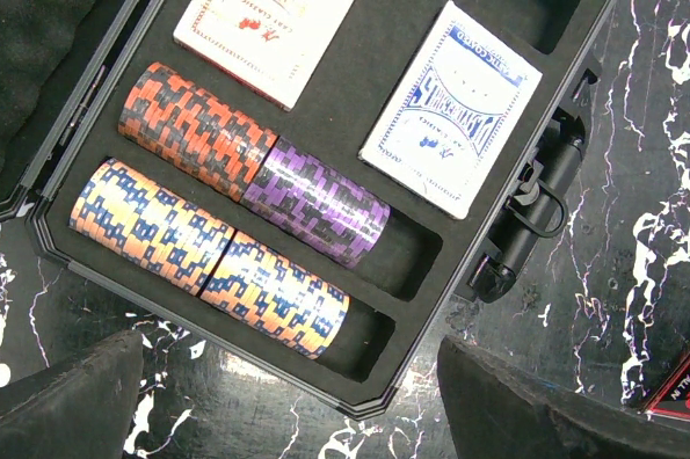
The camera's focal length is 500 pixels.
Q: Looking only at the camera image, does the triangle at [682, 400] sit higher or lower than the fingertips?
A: lower
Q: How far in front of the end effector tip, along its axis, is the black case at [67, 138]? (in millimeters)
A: 122
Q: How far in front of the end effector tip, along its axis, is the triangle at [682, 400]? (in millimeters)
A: 85
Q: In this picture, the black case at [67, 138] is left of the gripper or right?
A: left
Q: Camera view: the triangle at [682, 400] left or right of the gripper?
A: right
